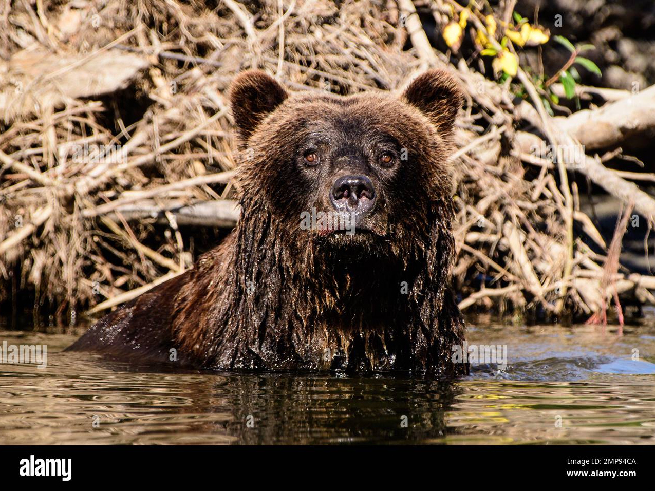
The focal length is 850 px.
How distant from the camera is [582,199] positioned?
423 inches

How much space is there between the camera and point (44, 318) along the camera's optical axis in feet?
30.7

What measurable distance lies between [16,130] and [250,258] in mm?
5177

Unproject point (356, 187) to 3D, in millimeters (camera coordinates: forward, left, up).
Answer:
(4906, -169, 337)

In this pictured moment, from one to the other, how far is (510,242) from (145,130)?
4389 mm

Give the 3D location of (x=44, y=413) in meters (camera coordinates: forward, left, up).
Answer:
(4.29, 1.43, -0.85)

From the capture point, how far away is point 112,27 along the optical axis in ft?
34.7

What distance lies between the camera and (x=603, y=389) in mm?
5304

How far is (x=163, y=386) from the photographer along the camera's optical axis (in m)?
5.09

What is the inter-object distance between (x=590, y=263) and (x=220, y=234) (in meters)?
4.36

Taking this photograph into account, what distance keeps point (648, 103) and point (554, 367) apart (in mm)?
4697

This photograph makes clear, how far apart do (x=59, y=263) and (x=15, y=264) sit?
502 mm

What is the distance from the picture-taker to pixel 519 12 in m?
11.6

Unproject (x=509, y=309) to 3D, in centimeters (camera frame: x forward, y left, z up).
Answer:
(1012, -217, -76)

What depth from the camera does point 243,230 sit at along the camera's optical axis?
18.7ft

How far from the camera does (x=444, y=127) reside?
20.3 ft

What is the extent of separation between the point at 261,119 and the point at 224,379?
1.95 metres

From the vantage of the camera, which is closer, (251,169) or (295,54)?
(251,169)

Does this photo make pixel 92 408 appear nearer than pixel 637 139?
Yes

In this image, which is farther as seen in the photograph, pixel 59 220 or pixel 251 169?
pixel 59 220

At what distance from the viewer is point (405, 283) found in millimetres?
5551

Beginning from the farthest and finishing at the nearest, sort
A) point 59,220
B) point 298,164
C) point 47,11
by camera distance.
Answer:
point 47,11, point 59,220, point 298,164

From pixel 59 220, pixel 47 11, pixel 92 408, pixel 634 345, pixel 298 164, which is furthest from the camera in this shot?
pixel 47 11
